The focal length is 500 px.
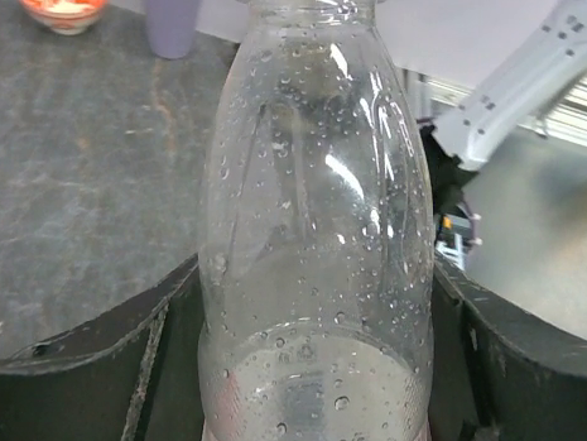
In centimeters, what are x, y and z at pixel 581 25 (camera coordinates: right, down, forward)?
(25.9, -17.5, 41.7)

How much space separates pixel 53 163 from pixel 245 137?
0.56m

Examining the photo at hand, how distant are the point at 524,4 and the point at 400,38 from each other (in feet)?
0.63

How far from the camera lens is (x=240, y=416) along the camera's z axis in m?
0.10

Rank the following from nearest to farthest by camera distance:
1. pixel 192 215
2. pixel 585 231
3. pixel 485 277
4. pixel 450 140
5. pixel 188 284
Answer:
pixel 188 284
pixel 450 140
pixel 192 215
pixel 485 277
pixel 585 231

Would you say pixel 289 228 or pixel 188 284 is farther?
pixel 188 284

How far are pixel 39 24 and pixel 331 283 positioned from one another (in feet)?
2.48

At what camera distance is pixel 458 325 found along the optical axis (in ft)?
0.32

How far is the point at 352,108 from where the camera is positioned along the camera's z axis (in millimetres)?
90

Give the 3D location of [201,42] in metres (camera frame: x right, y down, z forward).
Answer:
(-0.141, -0.273, 0.750)

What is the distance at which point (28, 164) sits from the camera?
1.881ft

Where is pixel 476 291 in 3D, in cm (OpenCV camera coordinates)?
(3.9, 1.5, 10.4)

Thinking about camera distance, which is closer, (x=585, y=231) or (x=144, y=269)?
(x=144, y=269)

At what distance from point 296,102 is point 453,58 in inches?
31.44

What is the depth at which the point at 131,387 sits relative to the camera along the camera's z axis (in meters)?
0.08

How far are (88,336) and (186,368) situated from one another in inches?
1.06

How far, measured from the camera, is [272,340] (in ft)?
0.31

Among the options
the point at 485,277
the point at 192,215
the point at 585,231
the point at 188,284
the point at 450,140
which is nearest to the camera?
the point at 188,284

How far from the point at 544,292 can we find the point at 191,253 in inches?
18.03

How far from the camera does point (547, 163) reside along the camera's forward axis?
78.3 cm

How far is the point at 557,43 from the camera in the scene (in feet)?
1.42

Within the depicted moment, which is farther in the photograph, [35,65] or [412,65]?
[412,65]

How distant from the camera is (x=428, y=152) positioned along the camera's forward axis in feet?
1.75
